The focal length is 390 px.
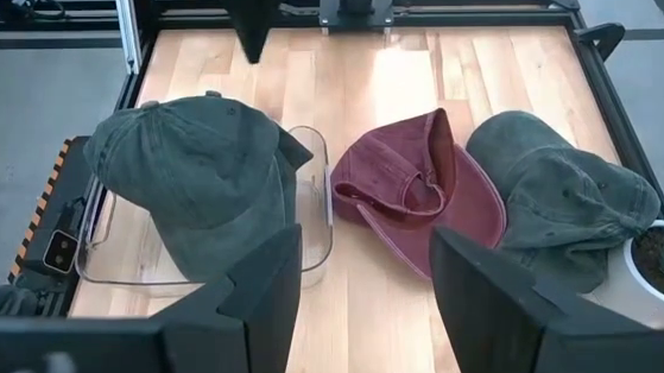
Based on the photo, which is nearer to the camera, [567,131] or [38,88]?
[567,131]

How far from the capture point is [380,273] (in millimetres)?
470

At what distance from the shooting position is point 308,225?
0.50 m

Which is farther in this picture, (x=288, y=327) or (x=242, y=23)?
(x=242, y=23)

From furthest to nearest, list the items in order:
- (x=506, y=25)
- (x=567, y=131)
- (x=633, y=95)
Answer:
(x=633, y=95), (x=506, y=25), (x=567, y=131)

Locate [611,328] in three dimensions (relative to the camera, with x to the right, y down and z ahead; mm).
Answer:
(41, 21, 57)

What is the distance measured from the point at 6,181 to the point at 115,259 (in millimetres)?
1544

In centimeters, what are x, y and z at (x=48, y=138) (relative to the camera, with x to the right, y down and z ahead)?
(-125.7, -21.3, 167.4)

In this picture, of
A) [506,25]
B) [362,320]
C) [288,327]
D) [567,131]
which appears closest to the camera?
[288,327]

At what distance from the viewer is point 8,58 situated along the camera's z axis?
190.7 cm

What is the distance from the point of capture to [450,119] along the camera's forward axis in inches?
22.73

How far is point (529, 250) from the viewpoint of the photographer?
433 millimetres

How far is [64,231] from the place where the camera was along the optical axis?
0.46 m

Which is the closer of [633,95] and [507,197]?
[507,197]

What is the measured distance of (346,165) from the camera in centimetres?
52.0

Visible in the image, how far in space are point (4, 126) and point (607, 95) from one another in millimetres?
2217

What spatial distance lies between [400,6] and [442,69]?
0.15 m

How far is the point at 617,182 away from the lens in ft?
1.43

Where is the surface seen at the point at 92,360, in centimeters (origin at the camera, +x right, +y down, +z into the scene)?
(-2.2, 1.6, 3.4)

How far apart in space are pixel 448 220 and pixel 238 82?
38.8 cm

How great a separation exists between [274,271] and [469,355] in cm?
4.5

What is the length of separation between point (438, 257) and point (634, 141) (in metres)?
0.58

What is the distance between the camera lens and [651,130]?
5.018ft
